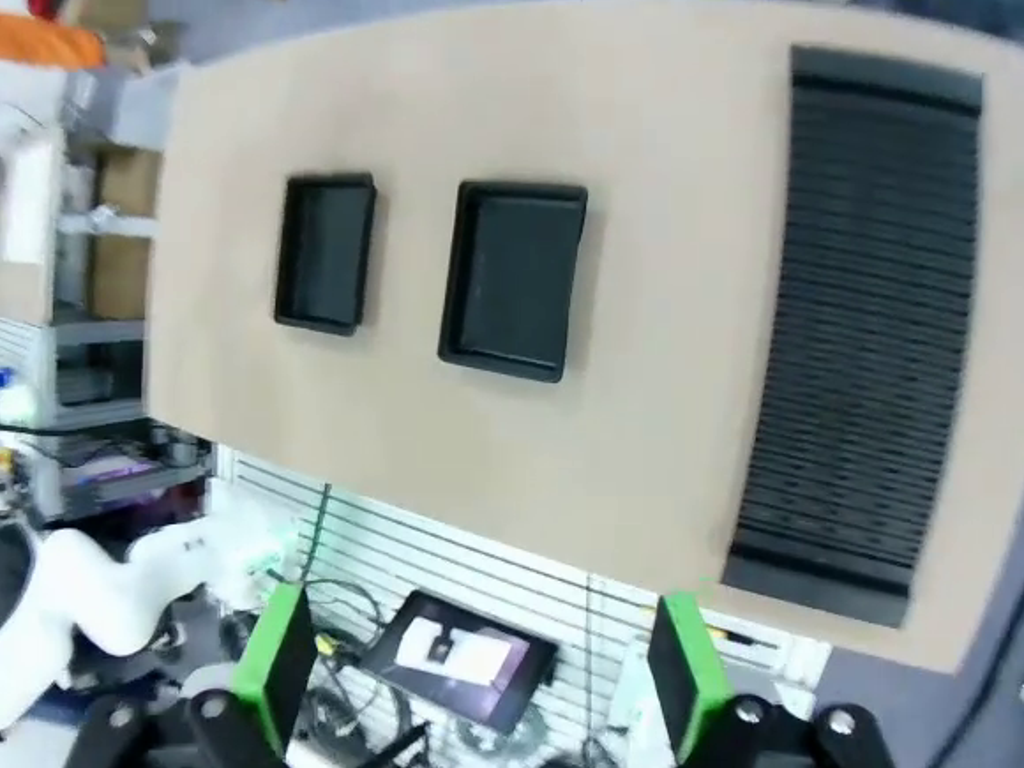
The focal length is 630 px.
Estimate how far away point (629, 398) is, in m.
0.592
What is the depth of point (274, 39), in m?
1.860
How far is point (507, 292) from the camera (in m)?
0.636
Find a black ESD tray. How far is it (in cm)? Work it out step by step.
Location: (518, 233)
Opposite edges: (500, 372), (524, 185)
Apparent size = √((524 − 500)² + (372 − 185)²) = 189 px
Actual size ≈ 18.9 cm
Distance from the camera = focal length × actual size ÷ apparent size = 630 × 18.9 ÷ 189 = 63.0 cm
